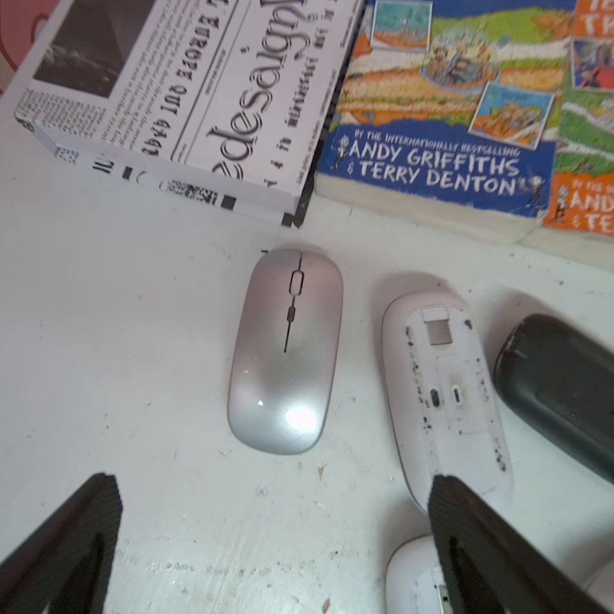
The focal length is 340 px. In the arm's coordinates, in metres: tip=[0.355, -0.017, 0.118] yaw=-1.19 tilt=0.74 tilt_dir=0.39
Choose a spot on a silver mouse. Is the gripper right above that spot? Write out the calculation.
Silver mouse: pixel (286, 351)
Spot straight below the gripper: (285, 450)
Error right in the image: about 0.000 m
Error up in the image: about 0.049 m
Image right, in the arm's axes = (cos(yaw), sin(yaw)) = (cos(-1.19), sin(-1.19)) = (0.372, -0.928)
Image up, in the arm's axes = (-sin(yaw), cos(yaw)) = (0.928, 0.372)
Move = error right * image right + error up * image up = 0.000 * (0.372, -0.928) + 0.049 * (0.928, 0.372) = (0.045, 0.018) m
New position = tip + move = (0.355, -0.017) + (0.045, 0.018) = (0.400, 0.001) m
Distance to move = sqrt(0.045^2 + 0.018^2) = 0.048 m
Lined up (within 0.02 m)? 0.048 >= 0.02, so no
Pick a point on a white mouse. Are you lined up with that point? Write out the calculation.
White mouse: pixel (441, 393)
Spot straight below the gripper: (285, 450)
Error right in the image: about 0.082 m
Error up in the image: about 0.028 m
Image right, in the arm's axes = (cos(yaw), sin(yaw)) = (cos(-1.19), sin(-1.19)) = (0.372, -0.928)
Image up, in the arm's axes = (-sin(yaw), cos(yaw)) = (0.928, 0.372)
Move = error right * image right + error up * image up = 0.082 * (0.372, -0.928) + 0.028 * (0.928, 0.372) = (0.056, -0.066) m
New position = tip + move = (0.355, -0.017) + (0.056, -0.066) = (0.411, -0.083) m
Distance to move = sqrt(0.056^2 + (-0.066)^2) = 0.087 m
Lined up (within 0.02 m)? 0.087 >= 0.02, so no
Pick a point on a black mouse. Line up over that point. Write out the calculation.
Black mouse: pixel (599, 410)
Spot straight below the gripper: (285, 450)
Error right in the image: about 0.162 m
Error up in the image: about 0.020 m
Image right, in the arm's axes = (cos(yaw), sin(yaw)) = (cos(-1.19), sin(-1.19)) = (0.372, -0.928)
Image up, in the arm's axes = (-sin(yaw), cos(yaw)) = (0.928, 0.372)
Move = error right * image right + error up * image up = 0.162 * (0.372, -0.928) + 0.020 * (0.928, 0.372) = (0.079, -0.143) m
New position = tip + move = (0.355, -0.017) + (0.079, -0.143) = (0.434, -0.160) m
Distance to move = sqrt(0.079^2 + (-0.143)^2) = 0.163 m
Already lined up (within 0.02 m)? 0.163 >= 0.02, so no
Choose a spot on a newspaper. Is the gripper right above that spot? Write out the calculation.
Newspaper: pixel (196, 95)
Spot straight below the gripper: (285, 450)
Error right in the image: about -0.053 m
Error up in the image: about 0.190 m
Image right, in the arm's axes = (cos(yaw), sin(yaw)) = (cos(-1.19), sin(-1.19)) = (0.372, -0.928)
Image up, in the arm's axes = (-sin(yaw), cos(yaw)) = (0.928, 0.372)
Move = error right * image right + error up * image up = -0.053 * (0.372, -0.928) + 0.190 * (0.928, 0.372) = (0.157, 0.120) m
New position = tip + move = (0.355, -0.017) + (0.157, 0.120) = (0.512, 0.103) m
Distance to move = sqrt(0.157^2 + 0.120^2) = 0.198 m
Lined up (within 0.02 m)? 0.198 >= 0.02, so no
